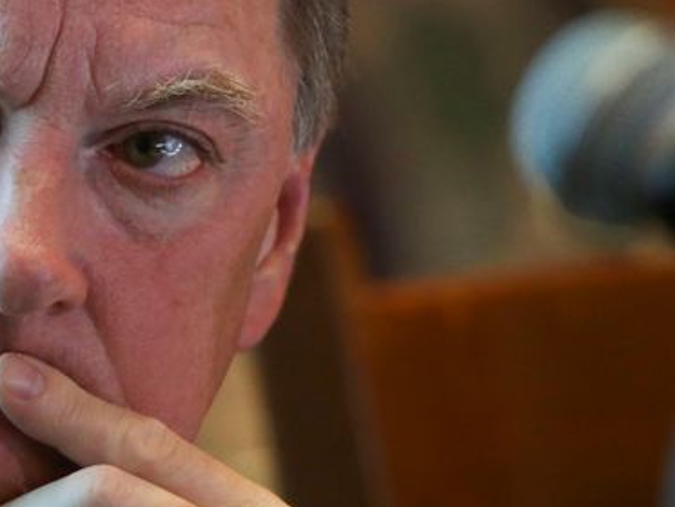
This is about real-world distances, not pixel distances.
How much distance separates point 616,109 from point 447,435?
0.90 metres

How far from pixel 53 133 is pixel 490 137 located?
829 cm

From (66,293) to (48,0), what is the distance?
200 mm

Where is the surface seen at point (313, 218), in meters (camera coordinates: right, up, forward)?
(-0.03, 0.04, 5.32)

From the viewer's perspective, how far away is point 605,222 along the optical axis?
5337mm

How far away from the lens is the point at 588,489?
19.4 ft

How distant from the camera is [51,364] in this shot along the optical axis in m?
2.72

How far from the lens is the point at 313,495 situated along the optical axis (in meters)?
4.96

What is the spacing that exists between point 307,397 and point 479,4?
235 inches

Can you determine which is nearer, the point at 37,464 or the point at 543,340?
the point at 37,464

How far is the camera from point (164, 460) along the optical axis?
2.74 m

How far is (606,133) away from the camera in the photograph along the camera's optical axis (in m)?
5.14

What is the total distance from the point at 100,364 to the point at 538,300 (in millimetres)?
3186

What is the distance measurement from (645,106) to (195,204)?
7.37ft

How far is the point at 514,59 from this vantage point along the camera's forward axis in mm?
10998

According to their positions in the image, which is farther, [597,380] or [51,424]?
[597,380]

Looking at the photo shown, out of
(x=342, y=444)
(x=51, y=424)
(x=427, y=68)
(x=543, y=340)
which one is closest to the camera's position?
(x=51, y=424)

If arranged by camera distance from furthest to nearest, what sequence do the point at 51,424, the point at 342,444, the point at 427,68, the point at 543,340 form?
the point at 427,68
the point at 543,340
the point at 342,444
the point at 51,424

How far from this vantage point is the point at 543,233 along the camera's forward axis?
35.8ft

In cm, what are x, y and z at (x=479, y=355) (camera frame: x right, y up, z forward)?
(20, -15, 591)

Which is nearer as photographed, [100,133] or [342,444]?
[100,133]

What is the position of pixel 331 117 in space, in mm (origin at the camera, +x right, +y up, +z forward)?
(-5, 110, 3345)

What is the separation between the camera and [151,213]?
2.86 meters
